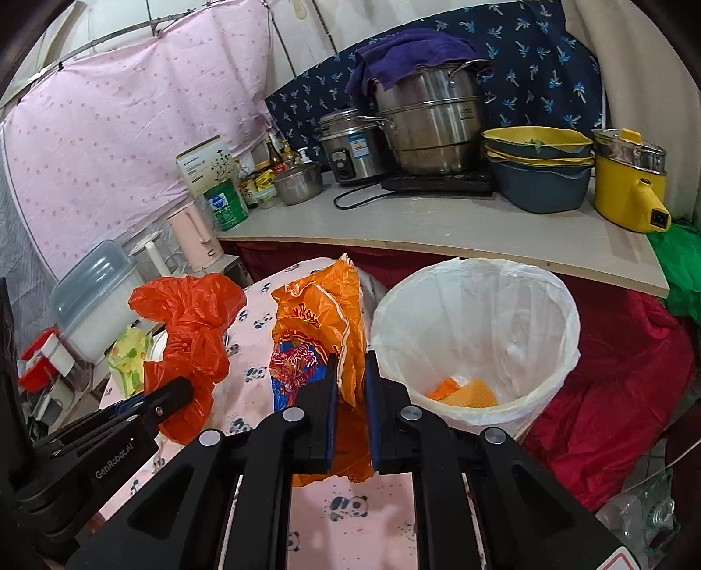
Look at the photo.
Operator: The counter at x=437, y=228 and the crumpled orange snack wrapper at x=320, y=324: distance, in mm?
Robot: Approx. 395 millimeters
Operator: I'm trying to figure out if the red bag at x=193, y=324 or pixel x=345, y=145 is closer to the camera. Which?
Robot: The red bag at x=193, y=324
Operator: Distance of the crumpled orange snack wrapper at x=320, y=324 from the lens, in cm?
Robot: Approx. 13.0 centimeters
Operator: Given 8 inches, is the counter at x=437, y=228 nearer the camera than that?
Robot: No
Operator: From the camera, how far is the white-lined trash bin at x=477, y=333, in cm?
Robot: Approx. 43.3 centimeters
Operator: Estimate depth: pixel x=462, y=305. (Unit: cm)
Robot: Approx. 41.6 centimeters
